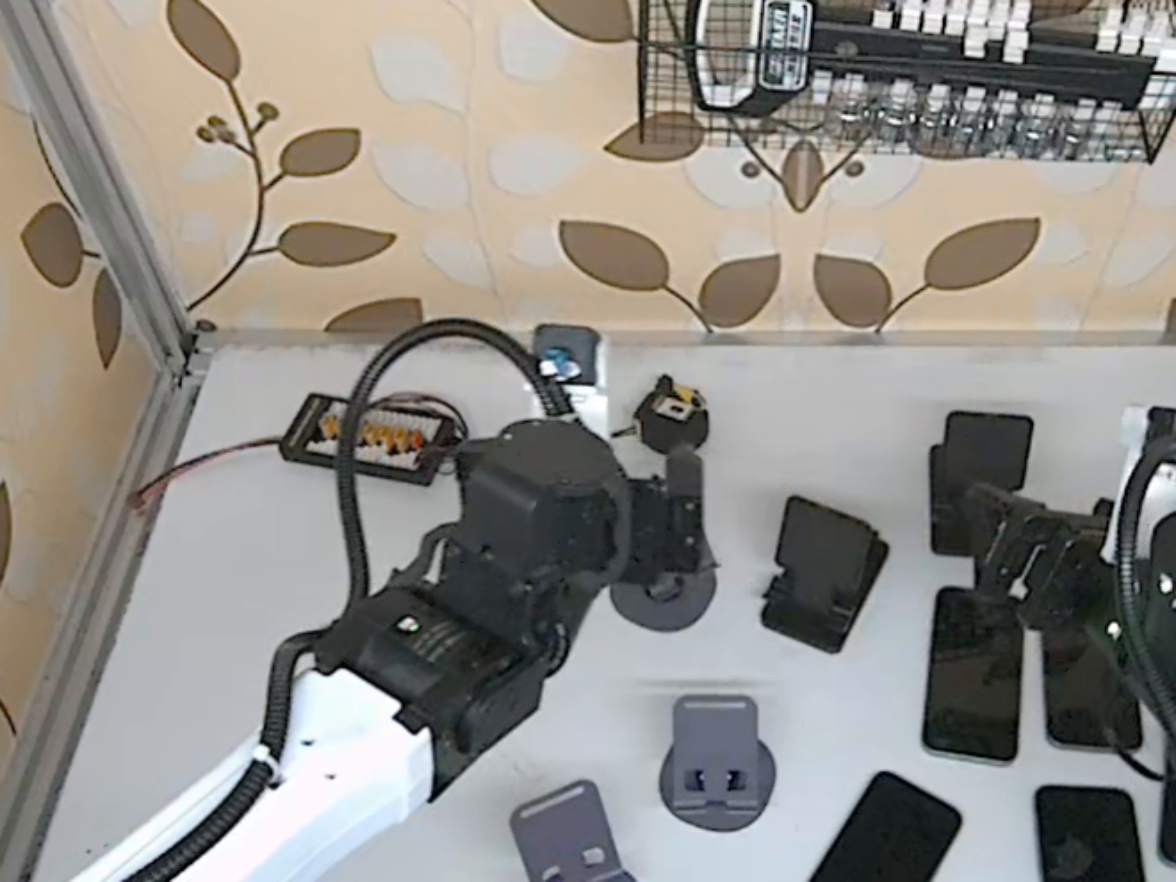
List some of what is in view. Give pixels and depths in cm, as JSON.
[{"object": "grey round stand", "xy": [717, 774], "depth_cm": 90.0}, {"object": "black red cable", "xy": [225, 451], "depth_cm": 114.9}, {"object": "black yellow round connector", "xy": [665, 401], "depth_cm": 114.7}]
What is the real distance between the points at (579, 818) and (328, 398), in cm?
53.2
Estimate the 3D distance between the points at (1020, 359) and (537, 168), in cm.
47.4
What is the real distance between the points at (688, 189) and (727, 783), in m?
0.52
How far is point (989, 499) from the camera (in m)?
0.79
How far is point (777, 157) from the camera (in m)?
1.11
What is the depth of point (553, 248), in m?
1.19
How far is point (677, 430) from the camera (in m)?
1.14
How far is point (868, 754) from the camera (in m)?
0.96
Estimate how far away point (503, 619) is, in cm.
59.6
